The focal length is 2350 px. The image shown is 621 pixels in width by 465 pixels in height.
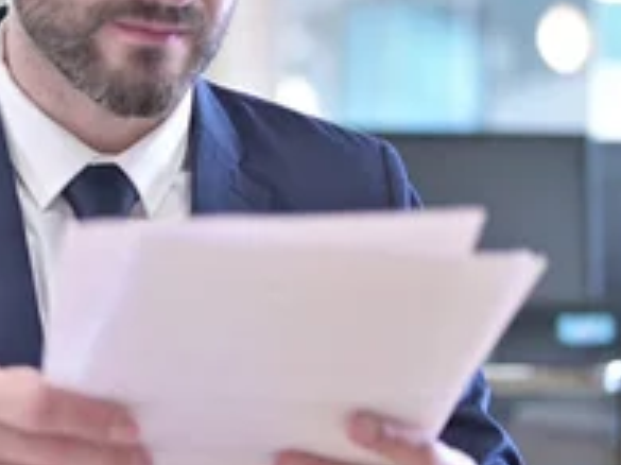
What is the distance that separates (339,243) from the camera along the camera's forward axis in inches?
46.6

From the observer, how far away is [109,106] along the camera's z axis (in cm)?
177

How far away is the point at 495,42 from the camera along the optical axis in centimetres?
1019

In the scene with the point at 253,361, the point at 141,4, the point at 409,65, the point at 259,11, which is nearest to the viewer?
the point at 253,361

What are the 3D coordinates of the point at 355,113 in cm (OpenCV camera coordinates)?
(23, -61, 1210)

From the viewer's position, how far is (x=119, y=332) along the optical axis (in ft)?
4.05

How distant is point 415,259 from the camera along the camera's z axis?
120cm

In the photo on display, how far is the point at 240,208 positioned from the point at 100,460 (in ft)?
1.92

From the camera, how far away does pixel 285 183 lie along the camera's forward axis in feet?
6.39

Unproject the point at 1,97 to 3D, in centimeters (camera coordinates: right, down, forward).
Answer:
(-25, -11, 189)

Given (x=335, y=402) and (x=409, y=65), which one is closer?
(x=335, y=402)

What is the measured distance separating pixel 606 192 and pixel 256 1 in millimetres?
8960

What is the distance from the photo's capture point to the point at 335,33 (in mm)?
12517

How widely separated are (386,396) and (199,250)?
0.18m

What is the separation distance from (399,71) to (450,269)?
10.4 m

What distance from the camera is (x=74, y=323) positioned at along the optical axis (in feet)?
4.07

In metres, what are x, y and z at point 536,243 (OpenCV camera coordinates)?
(0.44, 0.02, 4.60)

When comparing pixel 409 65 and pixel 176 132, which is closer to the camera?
pixel 176 132

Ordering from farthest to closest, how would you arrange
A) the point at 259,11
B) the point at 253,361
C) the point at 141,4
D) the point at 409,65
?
the point at 259,11
the point at 409,65
the point at 141,4
the point at 253,361

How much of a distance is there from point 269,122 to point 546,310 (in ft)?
7.20

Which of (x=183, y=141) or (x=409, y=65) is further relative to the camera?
(x=409, y=65)

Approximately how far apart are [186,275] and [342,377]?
0.13 meters

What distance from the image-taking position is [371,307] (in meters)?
1.23
